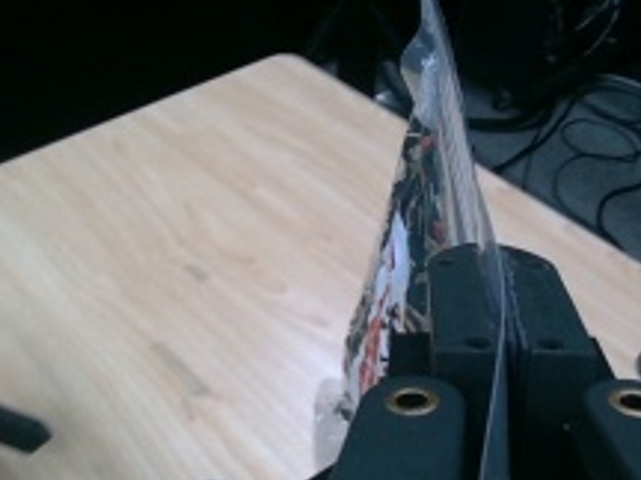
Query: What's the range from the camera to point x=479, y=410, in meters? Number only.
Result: 0.077
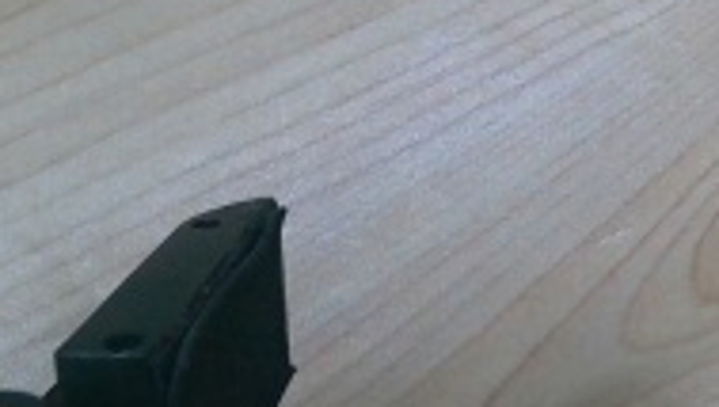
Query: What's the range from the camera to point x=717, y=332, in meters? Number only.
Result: 0.125
